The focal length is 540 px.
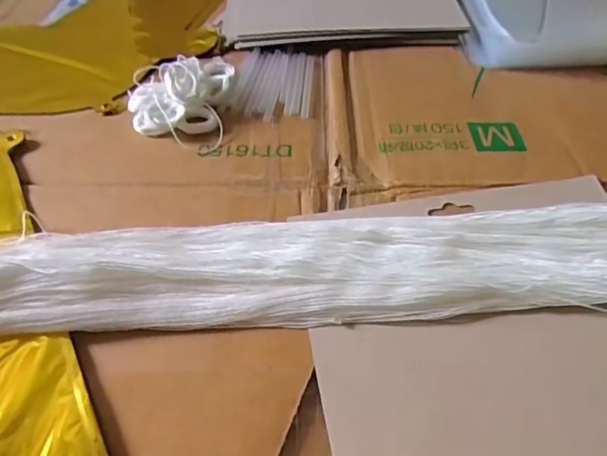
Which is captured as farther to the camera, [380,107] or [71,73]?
[71,73]

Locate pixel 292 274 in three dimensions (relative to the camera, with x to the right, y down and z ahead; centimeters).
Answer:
(-0.6, 2.4, 27.7)

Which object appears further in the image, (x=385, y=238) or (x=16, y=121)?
(x=16, y=121)

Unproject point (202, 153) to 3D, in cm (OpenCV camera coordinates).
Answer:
(-6.9, -5.1, 37.2)

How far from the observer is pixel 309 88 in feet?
1.390

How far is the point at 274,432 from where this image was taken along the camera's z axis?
238 millimetres

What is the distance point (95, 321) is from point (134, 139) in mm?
155

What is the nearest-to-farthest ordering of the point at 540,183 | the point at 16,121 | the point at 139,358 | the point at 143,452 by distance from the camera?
the point at 143,452 < the point at 139,358 < the point at 540,183 < the point at 16,121

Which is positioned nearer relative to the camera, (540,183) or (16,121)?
(540,183)

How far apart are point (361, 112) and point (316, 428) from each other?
23.6 cm

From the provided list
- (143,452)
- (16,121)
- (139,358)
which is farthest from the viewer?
(16,121)

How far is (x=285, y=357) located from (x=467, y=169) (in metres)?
0.174

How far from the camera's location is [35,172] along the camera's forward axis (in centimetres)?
36.1

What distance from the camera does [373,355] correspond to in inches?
10.39

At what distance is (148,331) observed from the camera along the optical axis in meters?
0.273

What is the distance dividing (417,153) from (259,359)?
0.590ft

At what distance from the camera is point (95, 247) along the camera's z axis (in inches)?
11.23

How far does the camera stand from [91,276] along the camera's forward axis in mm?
272

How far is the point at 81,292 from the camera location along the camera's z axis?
0.271 metres

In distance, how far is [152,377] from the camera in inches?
10.12

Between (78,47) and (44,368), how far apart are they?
0.373m

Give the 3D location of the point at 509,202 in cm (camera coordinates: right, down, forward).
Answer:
(12.4, -1.5, 32.8)

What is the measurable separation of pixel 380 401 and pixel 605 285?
12.6 cm
